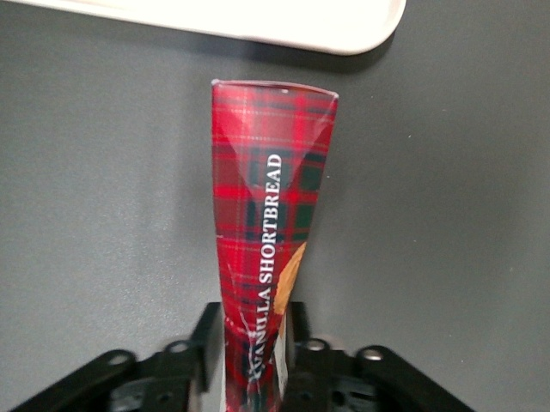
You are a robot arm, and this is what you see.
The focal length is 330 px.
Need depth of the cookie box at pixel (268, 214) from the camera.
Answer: 0.100 m
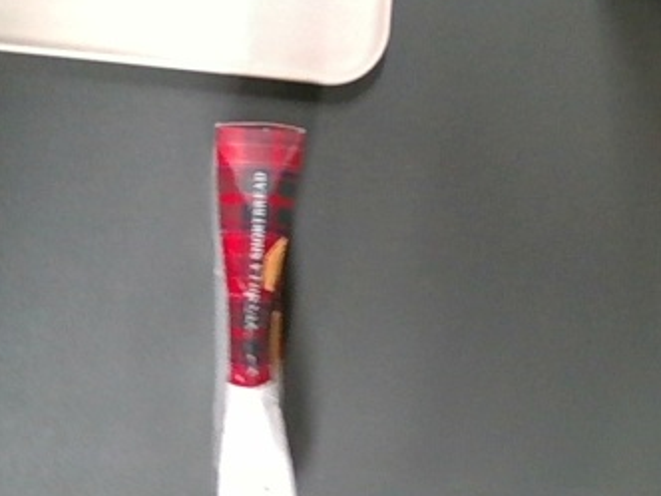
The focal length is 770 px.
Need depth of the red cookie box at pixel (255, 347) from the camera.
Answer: 0.346 m
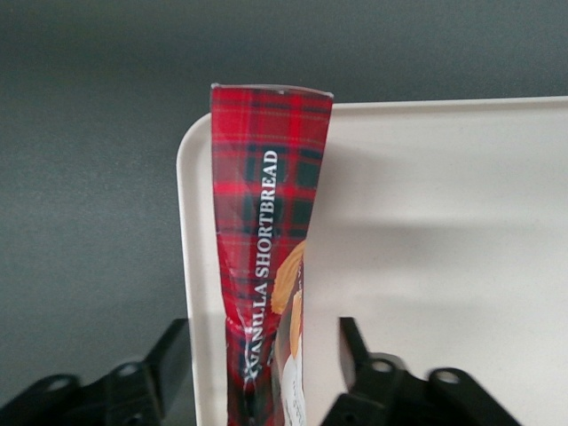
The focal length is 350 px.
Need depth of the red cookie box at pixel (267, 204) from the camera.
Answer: 0.104 m
